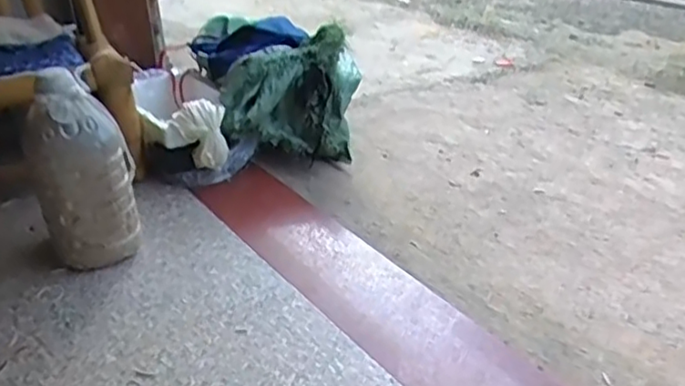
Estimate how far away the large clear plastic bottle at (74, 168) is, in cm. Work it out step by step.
Endpoints: (49, 68), (110, 264)
Physical size ≈ 42.5 cm
Size in pixels = √((110 − 49)² + (264 − 68)²) = 205 px
Focal length ≈ 640 px
Depth = focal length × physical size / size in pixels = 640 × 42.5 / 205 = 132.7 cm
